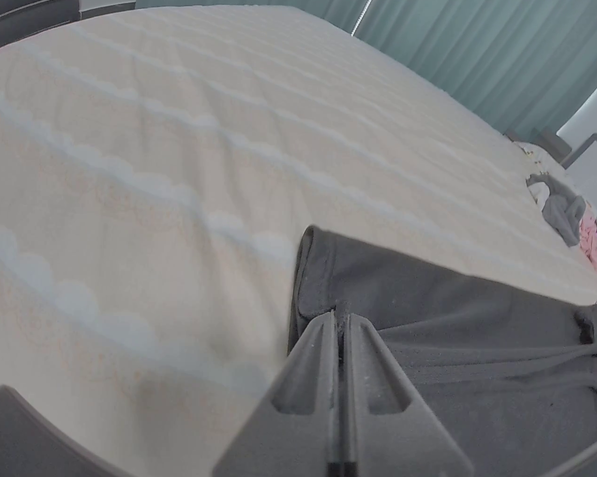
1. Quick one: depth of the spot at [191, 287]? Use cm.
11.7 centimeters.
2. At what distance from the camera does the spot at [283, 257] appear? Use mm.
147 millimeters.
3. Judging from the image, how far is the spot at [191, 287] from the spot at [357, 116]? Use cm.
29.4 centimeters.
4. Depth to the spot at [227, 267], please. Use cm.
13.0 centimeters.
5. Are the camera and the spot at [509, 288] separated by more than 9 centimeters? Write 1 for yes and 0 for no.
1
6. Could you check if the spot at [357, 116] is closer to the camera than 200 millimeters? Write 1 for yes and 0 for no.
0
